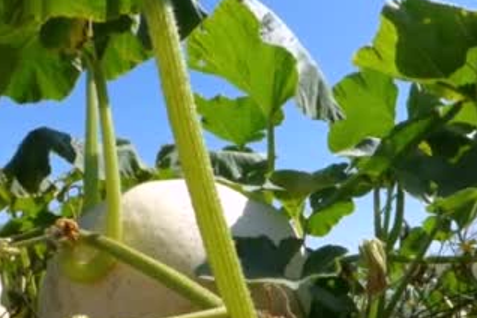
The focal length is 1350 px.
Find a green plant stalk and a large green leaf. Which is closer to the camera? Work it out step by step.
Green plant stalk: pixel (111, 188), depth ≈ 123.2 cm
Large green leaf: pixel (47, 54), depth ≈ 148.0 cm
Depths: 123.2 < 148.0
Closer to the camera: green plant stalk
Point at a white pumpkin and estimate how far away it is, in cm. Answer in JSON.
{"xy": [153, 300], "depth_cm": 119.9}
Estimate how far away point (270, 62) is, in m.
1.330
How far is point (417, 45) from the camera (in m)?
1.253
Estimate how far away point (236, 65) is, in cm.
135.6
